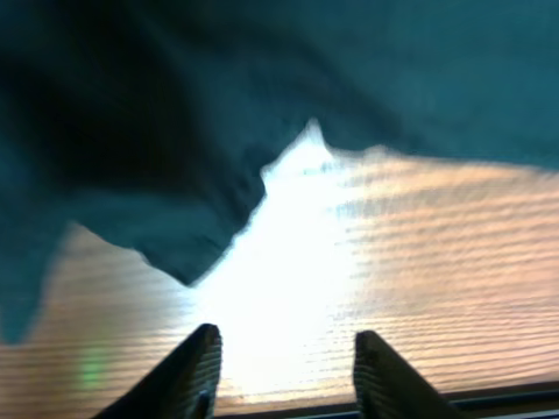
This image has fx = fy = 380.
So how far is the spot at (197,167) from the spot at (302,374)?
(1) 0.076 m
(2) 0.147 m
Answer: 2
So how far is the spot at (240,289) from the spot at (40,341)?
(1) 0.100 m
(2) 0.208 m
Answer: 1
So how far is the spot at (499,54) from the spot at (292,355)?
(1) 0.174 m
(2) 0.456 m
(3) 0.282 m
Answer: 1
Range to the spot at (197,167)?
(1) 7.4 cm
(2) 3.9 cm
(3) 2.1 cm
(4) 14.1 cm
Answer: 4
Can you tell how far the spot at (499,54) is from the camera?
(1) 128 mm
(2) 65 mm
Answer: 1
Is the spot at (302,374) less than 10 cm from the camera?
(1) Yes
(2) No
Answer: 2
